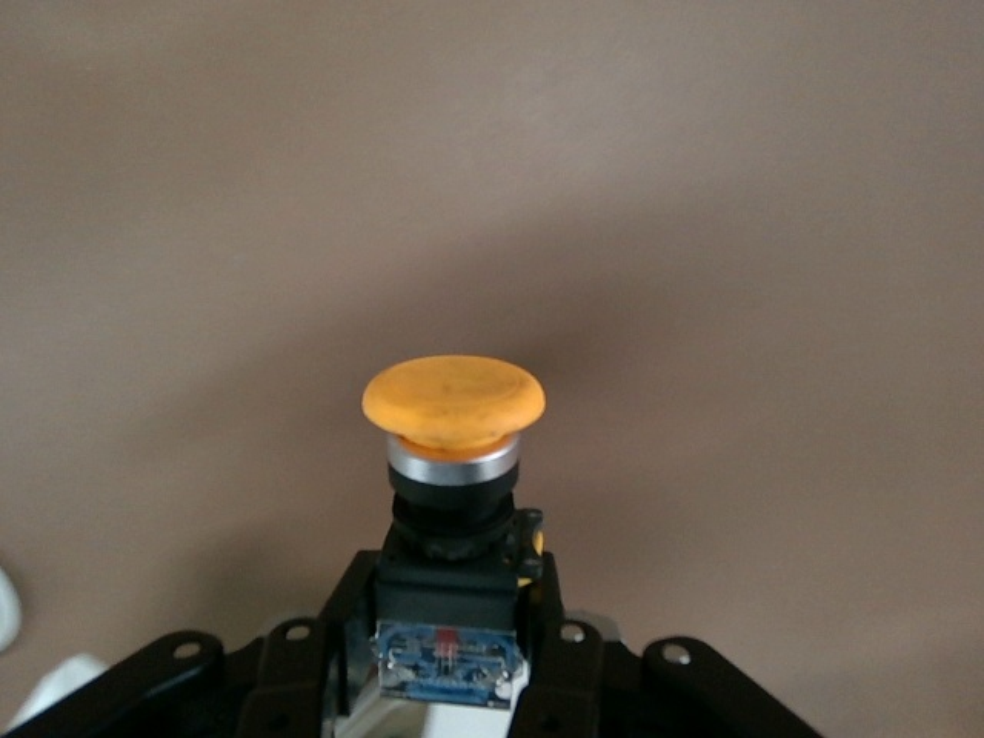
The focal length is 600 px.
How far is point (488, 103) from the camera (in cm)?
39.6
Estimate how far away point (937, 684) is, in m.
0.512
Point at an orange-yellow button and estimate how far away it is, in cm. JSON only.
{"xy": [449, 403], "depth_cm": 12.9}
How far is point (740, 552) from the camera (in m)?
0.486
